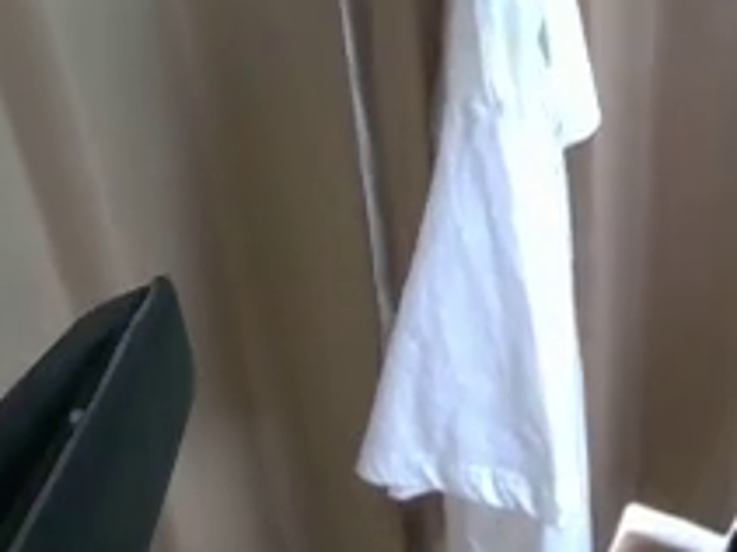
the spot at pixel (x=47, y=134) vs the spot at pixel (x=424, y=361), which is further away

Of the spot at pixel (x=47, y=134) and the spot at pixel (x=424, y=361), the more distant from the viewpoint is the spot at pixel (x=47, y=134).

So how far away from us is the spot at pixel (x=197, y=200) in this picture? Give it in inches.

The camera is separated from the spot at pixel (x=197, y=200) by 39.2 in.

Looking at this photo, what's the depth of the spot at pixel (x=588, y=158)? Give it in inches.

Seen from the camera, the spot at pixel (x=588, y=158) lies at a depth of 39.6 in.

